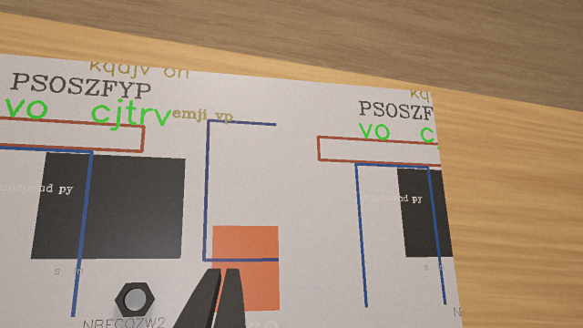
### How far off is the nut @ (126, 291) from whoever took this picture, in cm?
21.4 centimeters, roughly.

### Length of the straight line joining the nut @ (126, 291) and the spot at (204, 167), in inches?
Straight line: 3.0 inches.

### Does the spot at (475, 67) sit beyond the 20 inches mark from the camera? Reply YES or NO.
YES

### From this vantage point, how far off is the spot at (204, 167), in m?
Roughly 0.250 meters.

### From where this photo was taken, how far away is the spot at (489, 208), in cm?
Approximately 28.7 centimeters.

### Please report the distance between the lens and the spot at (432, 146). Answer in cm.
Depth: 29.0 centimeters.

